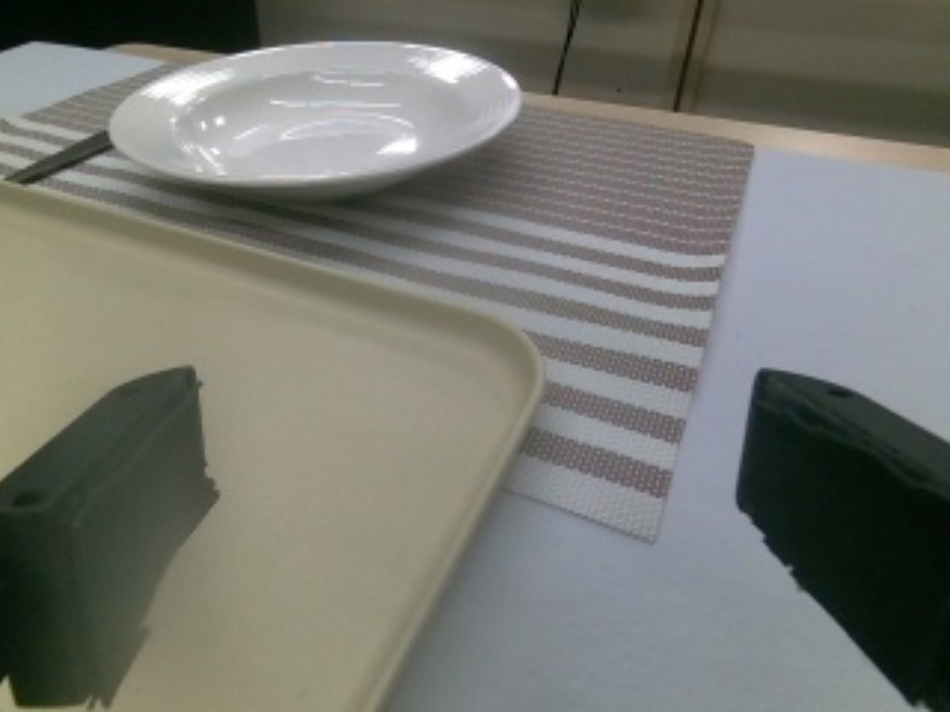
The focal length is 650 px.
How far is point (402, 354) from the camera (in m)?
0.222
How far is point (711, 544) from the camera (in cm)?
16.5
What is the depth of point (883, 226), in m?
0.283
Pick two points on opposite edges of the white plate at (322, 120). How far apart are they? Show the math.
True span ~ 19.7 cm
Edges: (111, 120), (512, 120)
Span in the image = 512 - 111 = 401 px
